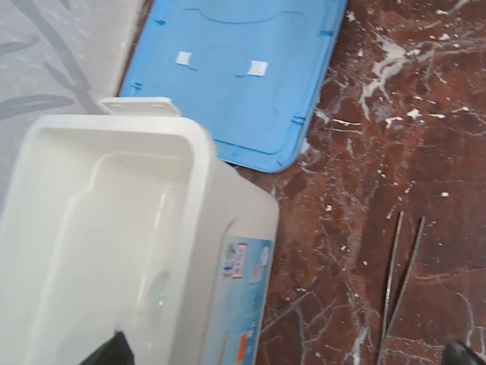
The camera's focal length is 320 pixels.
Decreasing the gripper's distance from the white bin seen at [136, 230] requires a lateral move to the left.
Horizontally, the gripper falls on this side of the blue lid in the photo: right
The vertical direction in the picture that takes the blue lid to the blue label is down.
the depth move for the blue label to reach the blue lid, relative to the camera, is farther
